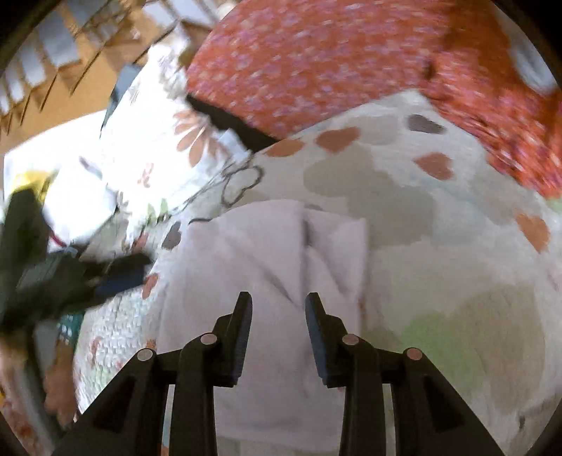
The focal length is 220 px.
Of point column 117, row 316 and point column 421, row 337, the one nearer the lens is point column 421, row 337.
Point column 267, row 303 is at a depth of 0.210 m.
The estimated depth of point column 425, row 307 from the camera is 0.154 m.
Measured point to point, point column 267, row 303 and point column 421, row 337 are 0.150 m apart.
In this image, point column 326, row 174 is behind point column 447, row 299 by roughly 0.169 m.
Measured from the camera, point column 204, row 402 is 0.048 m away.
